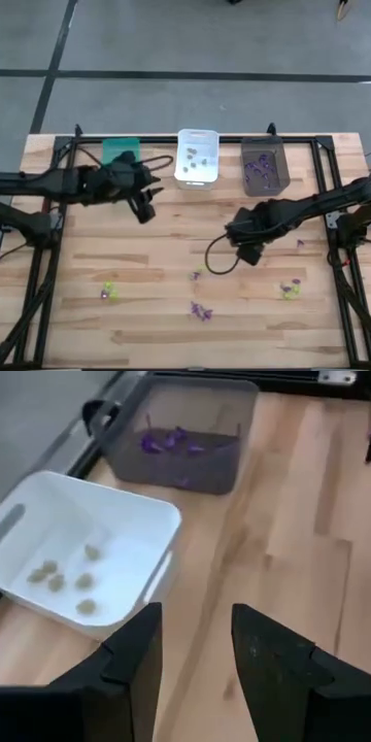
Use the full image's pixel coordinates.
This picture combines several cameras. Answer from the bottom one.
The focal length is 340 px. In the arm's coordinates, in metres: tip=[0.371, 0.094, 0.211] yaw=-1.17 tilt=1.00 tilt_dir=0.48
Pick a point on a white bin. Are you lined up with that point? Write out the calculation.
White bin: pixel (71, 555)
Where the gripper would land if it went straight down: (210, 736)
Gap right in the image ≈ -0.152 m
Gap up in the image ≈ 0.193 m
Image right, in the arm's axes = (cos(yaw), sin(yaw)) = (cos(-1.17), sin(-1.17)) = (0.390, -0.921)
Image up, in the arm's axes = (-sin(yaw), cos(yaw)) = (0.921, 0.390)
Move = gap right × image right + gap up × image up = -0.152 × (0.390, -0.921) + 0.193 × (0.921, 0.390) = (0.118, 0.215) m
Goal = tip + move = (0.371, 0.094) + (0.118, 0.215) = (0.489, 0.309) m
Length of the move = √(0.118² + 0.215²) = 0.245 m
Lined up (within 0.02 m)? 0.245 ≥ 0.02, so no
